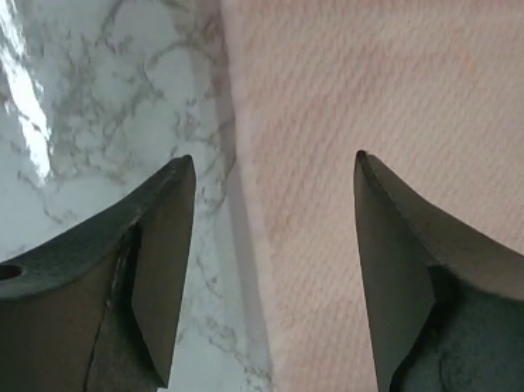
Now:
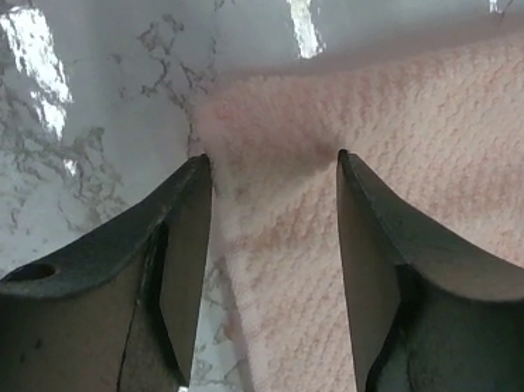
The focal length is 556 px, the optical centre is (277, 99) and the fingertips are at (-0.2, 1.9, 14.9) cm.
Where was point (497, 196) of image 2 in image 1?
out of view
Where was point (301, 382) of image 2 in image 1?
[279, 161]
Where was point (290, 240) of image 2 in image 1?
[277, 7]
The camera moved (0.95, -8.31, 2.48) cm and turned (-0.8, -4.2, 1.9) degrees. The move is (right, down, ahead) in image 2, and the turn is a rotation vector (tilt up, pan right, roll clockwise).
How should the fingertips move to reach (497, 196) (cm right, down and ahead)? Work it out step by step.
Match in image 1: out of view, so can't triangulate
Depth ~ 18.9 cm
Right of the camera = (x - centre x) * depth / focal length = (497 - 277) * 18.9 / 556 = 7.5 cm
Down from the camera = (y - centre y) * depth / focal length = (196 - 99) * 18.9 / 556 = 3.3 cm
Offset = (right, down, depth) - fingertips = (7.5, 3.3, 18.9) - (-0.2, 1.9, 14.9) = (7.7, 1.4, 4.0) cm
Between the fingers? no
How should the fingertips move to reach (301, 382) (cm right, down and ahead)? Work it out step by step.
Match in image 1: (279, 161)
Lens distortion: small
With the camera's turn undone = (279, 161) rotated by (0.8, 4.2, -1.9) degrees = (322, 153)
Disparity in y = 153 - 382 = -229 px
Pixels from centre = 153 - 99 = 54 px
Depth = (focal length * move down - pixels from centre * move ahead) / disparity = (556 * (-8.31) - 54 * 2.48) / (-229) = (-4620.36 - 133.92) / (-229) = -4754.28 / (-229) = 20.8 cm
Right of the camera ~ 0.9 cm
Down from the camera ~ 10.8 cm
Offset = (right, down, depth) - fingertips = (0.9, 10.8, 20.8) - (-0.2, 1.9, 14.9) = (1.1, 8.9, 5.9) cm
Between the fingers? no
